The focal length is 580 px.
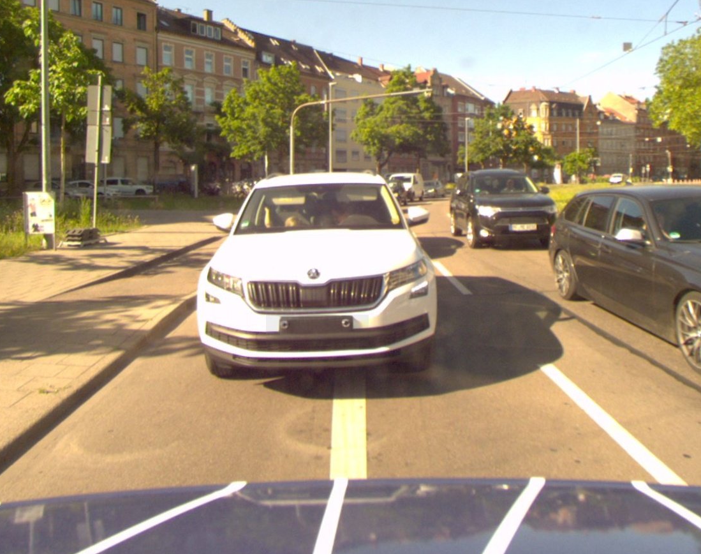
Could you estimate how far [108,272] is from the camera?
10611mm

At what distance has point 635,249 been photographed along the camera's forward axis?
19.4ft

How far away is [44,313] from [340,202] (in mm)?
4381

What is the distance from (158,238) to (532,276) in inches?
421

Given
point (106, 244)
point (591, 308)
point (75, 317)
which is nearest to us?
point (591, 308)

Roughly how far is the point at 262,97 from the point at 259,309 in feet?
140

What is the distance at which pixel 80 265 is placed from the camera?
11.1 m

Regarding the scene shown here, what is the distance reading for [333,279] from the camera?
424cm

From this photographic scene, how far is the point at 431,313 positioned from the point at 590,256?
2.81m

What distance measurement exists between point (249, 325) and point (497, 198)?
31.9 feet

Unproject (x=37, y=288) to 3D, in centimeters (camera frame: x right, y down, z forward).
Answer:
(-480, 15, 894)

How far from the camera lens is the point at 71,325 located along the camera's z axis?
6803mm

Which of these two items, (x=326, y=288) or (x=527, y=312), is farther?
(x=527, y=312)

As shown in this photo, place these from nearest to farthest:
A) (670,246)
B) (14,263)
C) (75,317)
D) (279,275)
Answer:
(279,275) → (670,246) → (75,317) → (14,263)

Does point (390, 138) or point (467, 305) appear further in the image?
point (390, 138)

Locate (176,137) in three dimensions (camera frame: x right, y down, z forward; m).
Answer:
(-11.29, -9.02, 36.42)

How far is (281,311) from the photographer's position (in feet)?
13.0

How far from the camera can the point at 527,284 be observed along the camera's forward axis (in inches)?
355

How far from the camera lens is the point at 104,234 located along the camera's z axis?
16.9 m

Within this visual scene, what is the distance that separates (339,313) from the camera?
3.99 metres

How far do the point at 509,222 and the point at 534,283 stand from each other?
276cm

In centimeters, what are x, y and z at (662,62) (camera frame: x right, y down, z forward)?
(3167, -2175, 5690)
